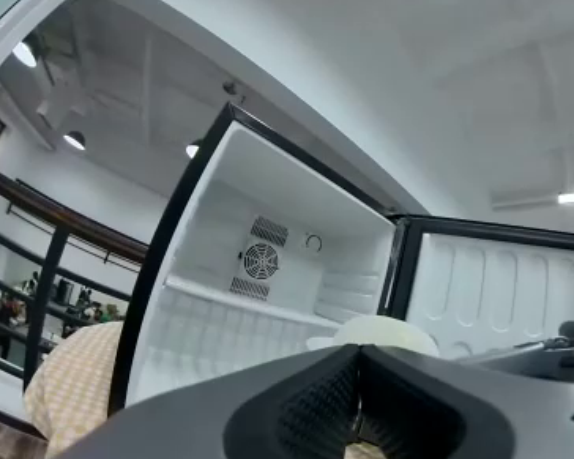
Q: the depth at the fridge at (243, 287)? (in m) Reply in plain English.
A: Seen from the camera, the fridge at (243, 287) lies at a depth of 0.53m.
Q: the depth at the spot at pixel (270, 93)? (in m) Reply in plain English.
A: Seen from the camera, the spot at pixel (270, 93) lies at a depth of 1.47m.
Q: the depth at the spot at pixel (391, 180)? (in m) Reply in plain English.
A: Seen from the camera, the spot at pixel (391, 180) lies at a depth of 1.91m.
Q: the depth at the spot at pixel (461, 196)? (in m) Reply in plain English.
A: Seen from the camera, the spot at pixel (461, 196) lies at a depth of 2.66m.
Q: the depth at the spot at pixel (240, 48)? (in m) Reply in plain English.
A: Seen from the camera, the spot at pixel (240, 48) lies at a depth of 1.26m.
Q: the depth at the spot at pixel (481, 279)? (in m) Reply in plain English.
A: Seen from the camera, the spot at pixel (481, 279) lies at a depth of 0.32m.
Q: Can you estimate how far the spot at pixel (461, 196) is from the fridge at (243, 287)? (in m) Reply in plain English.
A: The direct distance between the fridge at (243, 287) and the spot at pixel (461, 196) works out to 3.29m.
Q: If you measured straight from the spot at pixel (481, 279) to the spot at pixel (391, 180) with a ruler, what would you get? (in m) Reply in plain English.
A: In the real scene, the spot at pixel (481, 279) and the spot at pixel (391, 180) are separated by 1.76m, point to point.
